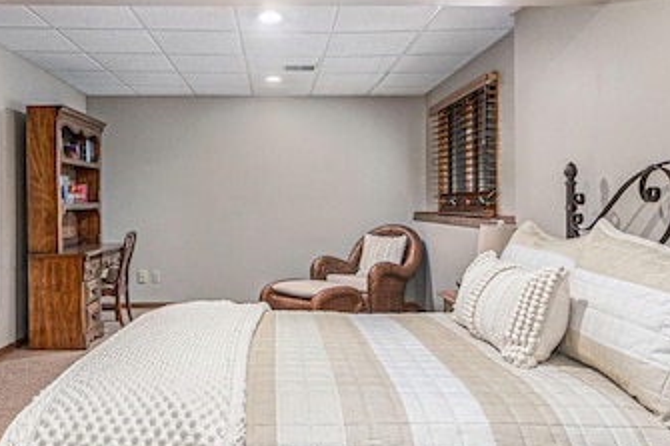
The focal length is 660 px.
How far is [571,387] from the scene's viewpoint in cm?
183

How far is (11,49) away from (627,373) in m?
4.83

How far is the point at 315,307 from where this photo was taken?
5.42 m

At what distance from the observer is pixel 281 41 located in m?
4.71

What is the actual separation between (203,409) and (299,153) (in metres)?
5.78

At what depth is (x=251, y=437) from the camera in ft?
5.00

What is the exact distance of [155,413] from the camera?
1516mm

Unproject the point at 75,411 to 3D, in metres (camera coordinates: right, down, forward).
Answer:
(-0.61, 0.44, 1.51)

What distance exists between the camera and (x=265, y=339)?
7.61ft

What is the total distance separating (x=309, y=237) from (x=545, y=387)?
18.1 ft

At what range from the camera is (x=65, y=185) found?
5.67m

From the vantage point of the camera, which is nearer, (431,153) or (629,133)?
(629,133)

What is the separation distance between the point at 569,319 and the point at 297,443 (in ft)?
3.34

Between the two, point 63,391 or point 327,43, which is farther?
point 327,43

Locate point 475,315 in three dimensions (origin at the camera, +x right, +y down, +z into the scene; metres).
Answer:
(0.49, 0.33, 2.44)

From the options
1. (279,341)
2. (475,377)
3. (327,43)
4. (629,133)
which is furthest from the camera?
(327,43)

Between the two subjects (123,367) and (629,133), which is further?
(629,133)

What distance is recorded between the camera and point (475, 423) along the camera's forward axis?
161 centimetres

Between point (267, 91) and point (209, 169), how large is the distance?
1080 millimetres

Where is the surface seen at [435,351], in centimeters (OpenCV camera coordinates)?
(32, 42, 223)

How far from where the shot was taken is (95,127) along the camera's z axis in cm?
609

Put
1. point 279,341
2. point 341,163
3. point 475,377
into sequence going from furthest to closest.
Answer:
point 341,163 > point 279,341 > point 475,377

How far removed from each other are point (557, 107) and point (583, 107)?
29 cm
